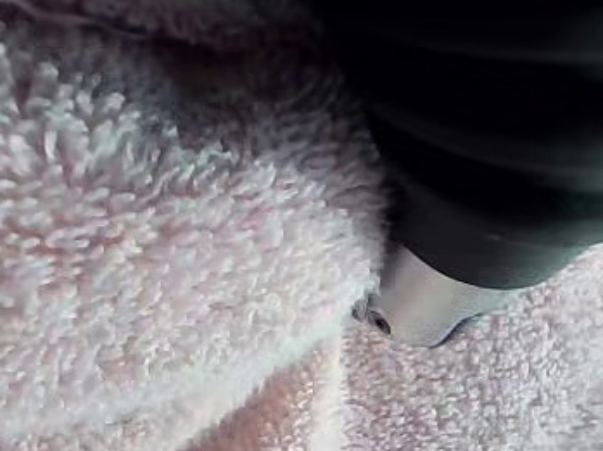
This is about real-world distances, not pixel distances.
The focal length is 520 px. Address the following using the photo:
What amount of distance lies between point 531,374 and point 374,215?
0.187 ft

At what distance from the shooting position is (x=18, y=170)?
6.5 centimetres

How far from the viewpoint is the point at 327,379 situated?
91mm

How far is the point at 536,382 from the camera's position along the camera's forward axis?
10.8 cm

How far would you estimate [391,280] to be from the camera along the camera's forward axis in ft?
0.27

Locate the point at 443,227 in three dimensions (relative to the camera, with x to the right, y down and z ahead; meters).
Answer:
(0.018, 0.000, 0.071)

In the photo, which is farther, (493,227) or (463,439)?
(463,439)

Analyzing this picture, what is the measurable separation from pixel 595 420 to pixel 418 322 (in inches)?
2.17

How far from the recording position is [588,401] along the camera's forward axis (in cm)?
11.4

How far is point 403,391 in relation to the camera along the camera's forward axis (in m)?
0.10

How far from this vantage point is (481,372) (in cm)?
10.5

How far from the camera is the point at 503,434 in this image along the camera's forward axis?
0.352ft

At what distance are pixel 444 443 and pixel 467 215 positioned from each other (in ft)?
0.17

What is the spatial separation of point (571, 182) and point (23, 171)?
70 millimetres

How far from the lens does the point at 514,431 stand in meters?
0.11

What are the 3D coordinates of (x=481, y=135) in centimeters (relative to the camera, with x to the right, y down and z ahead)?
(2.1, -1.0, 6.6)

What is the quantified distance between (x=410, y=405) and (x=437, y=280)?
3.8cm

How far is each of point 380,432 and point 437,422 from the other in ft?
0.04

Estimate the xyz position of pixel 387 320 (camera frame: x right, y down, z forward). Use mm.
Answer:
(14, 16, 92)
